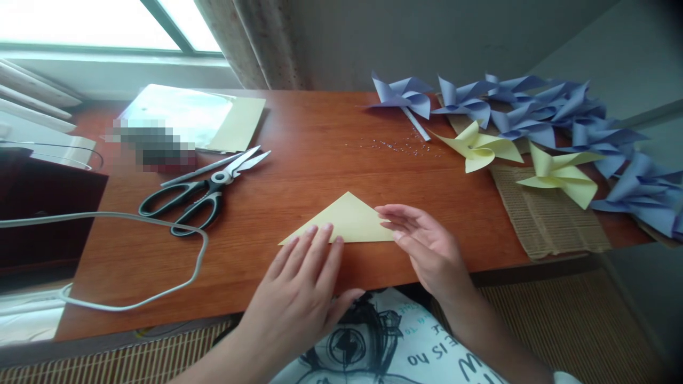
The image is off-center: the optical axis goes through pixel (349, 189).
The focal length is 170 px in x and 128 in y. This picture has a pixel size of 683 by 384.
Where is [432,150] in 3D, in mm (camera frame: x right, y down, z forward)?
(164, -102, 335)

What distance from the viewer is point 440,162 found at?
12.83 inches

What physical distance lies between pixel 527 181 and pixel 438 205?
0.20 metres

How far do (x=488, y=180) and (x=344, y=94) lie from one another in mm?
372

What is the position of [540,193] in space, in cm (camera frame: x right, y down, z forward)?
(36.8, 1.1, 32.5)

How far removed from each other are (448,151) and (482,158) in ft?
0.21

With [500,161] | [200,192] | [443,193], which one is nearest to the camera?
[200,192]

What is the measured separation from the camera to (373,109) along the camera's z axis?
35.2 cm

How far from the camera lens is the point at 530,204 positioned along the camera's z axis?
31.6 cm

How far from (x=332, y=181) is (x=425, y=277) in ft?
0.68

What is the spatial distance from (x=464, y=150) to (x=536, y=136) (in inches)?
7.21

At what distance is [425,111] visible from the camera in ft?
1.13

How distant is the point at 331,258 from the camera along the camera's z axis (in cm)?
20.2

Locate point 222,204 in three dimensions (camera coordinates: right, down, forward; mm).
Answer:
(-189, 30, 250)

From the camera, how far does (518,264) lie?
0.894 ft

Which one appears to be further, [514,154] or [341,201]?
[514,154]

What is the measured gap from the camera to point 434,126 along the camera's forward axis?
1.199 feet

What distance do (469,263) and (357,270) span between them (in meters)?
0.18

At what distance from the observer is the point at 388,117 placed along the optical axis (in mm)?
351

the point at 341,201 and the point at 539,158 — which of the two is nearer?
the point at 341,201

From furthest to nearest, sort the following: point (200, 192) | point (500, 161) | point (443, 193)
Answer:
1. point (500, 161)
2. point (443, 193)
3. point (200, 192)

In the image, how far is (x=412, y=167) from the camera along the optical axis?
12.40 inches

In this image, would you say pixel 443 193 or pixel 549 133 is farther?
pixel 549 133
